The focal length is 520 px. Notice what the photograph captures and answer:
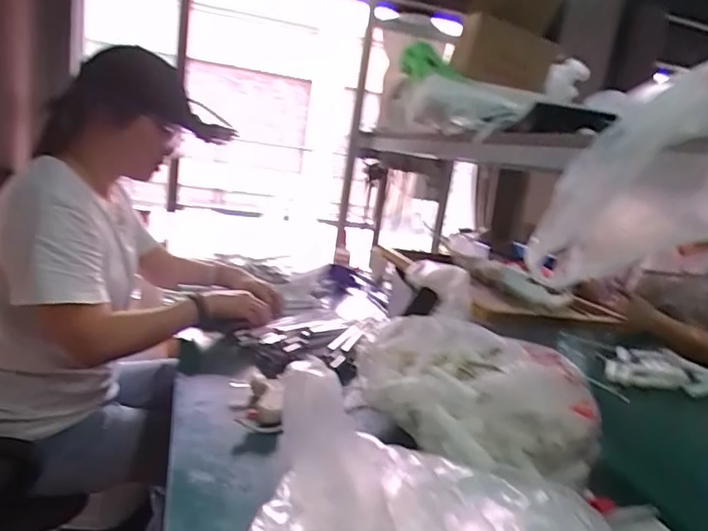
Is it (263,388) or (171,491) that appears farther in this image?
(263,388)

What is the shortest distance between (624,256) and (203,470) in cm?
49.3

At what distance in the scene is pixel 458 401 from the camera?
24.19 inches

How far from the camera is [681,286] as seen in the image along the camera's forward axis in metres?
1.24

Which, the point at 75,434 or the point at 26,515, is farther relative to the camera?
the point at 75,434

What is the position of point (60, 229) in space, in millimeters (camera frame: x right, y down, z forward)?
(-473, -58, 845)

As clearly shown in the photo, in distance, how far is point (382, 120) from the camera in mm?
1407

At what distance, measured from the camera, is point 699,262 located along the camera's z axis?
50.18 inches

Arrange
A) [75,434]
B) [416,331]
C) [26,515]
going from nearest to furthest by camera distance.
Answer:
[416,331] < [26,515] < [75,434]

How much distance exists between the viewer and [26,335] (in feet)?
3.04

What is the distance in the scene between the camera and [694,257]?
1.28m

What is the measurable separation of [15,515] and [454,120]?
0.98 meters

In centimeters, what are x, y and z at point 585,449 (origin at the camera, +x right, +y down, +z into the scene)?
(27.1, 21.6, 61.3)

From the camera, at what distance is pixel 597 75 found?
1.26 m

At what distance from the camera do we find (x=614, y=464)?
2.799ft

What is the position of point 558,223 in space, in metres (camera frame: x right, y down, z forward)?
(0.199, -0.040, 0.511)

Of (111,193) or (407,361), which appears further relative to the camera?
(111,193)

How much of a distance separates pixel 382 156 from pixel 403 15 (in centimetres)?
66.6

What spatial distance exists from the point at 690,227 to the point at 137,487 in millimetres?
1704

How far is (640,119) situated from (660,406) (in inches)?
27.84

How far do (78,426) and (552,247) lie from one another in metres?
0.94

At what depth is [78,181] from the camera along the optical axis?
0.99 meters

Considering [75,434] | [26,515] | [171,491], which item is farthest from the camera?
[75,434]
